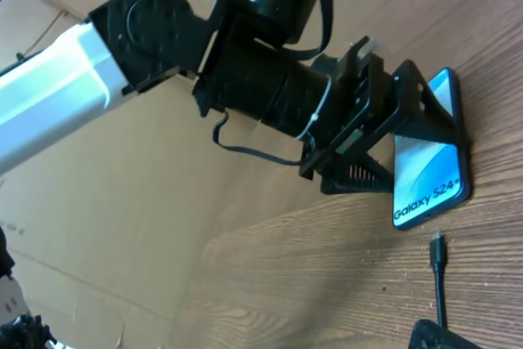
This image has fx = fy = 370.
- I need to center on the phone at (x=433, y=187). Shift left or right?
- The phone at (x=433, y=187)? right.
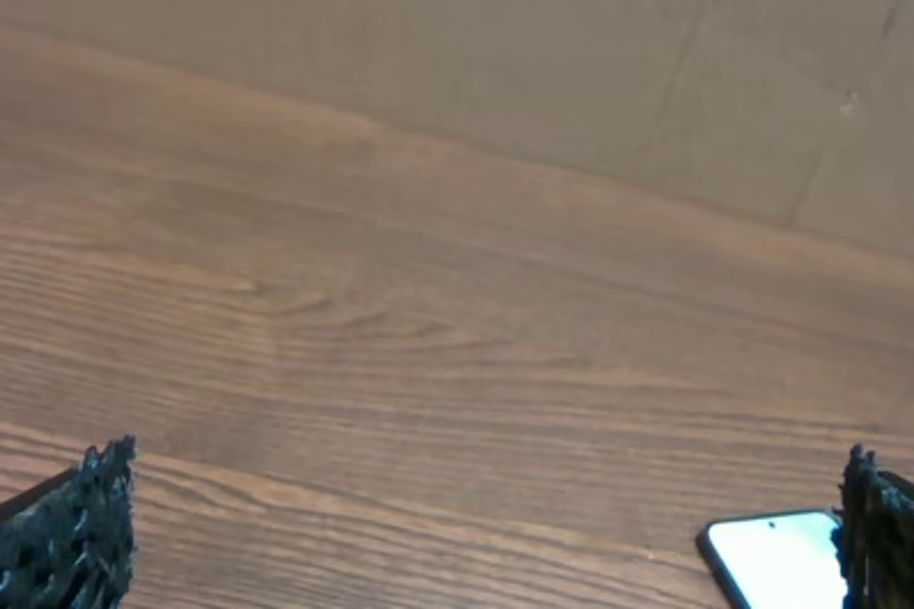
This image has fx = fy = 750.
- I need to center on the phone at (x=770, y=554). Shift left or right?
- The phone at (x=770, y=554)? right.
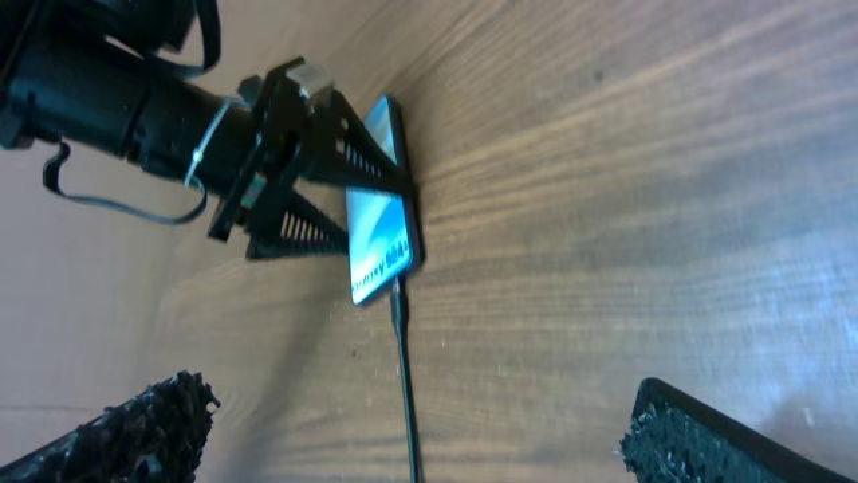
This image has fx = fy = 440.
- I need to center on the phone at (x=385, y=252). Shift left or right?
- The phone at (x=385, y=252)? left.
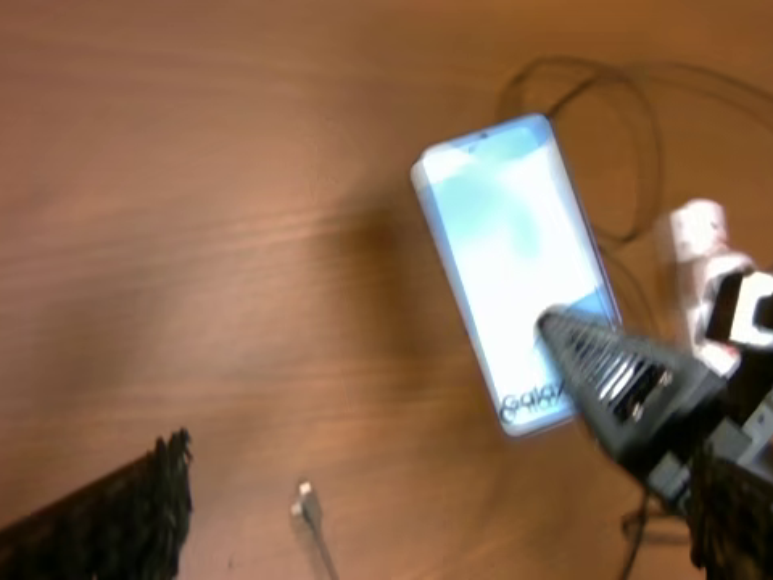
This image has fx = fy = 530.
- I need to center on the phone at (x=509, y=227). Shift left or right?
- The phone at (x=509, y=227)? right.
